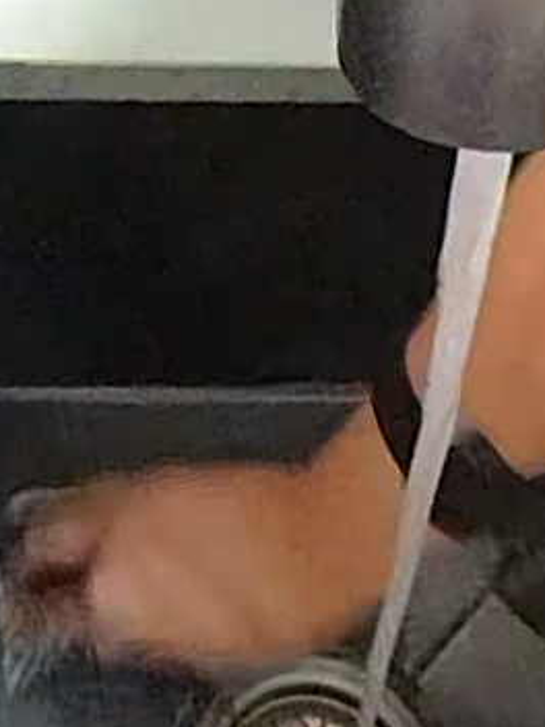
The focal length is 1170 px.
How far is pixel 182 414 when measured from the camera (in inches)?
24.18

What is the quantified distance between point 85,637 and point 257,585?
3.31 inches

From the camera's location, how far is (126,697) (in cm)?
54.7

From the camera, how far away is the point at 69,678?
0.542m

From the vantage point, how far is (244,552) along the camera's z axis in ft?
1.526

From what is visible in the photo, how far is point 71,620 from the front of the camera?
1.630 ft

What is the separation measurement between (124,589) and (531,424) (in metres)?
0.176

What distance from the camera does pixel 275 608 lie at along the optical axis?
46.0cm

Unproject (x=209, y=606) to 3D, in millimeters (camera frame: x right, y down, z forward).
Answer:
(-25, 91, 462)

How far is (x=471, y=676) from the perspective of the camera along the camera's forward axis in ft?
1.962

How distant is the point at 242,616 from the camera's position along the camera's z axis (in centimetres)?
46.2

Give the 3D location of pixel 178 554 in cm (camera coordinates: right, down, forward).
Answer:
(-3.7, 7.2, 46.5)

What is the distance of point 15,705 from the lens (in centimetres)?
53.1

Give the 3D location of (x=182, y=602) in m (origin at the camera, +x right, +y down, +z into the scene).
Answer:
(-0.035, 0.089, 0.462)
